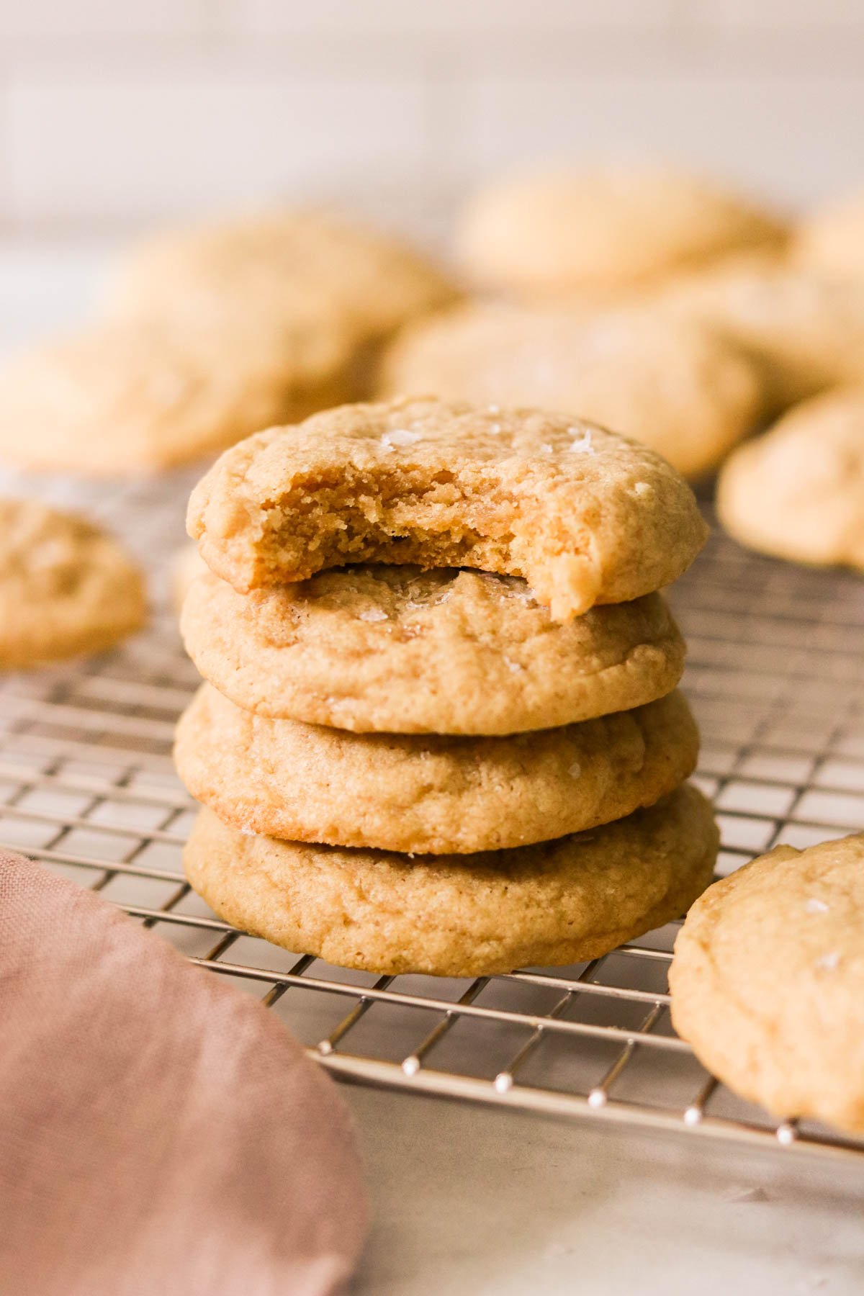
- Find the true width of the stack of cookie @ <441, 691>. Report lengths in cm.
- Somewhere near 8.7 cm.
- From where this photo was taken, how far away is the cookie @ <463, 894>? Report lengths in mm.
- Maybe 337 mm.
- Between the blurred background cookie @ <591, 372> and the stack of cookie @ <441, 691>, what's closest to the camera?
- It's the stack of cookie.
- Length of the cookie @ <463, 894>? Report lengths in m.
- around 0.077 m
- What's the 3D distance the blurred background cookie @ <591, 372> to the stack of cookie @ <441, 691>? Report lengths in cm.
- ~20.8 cm
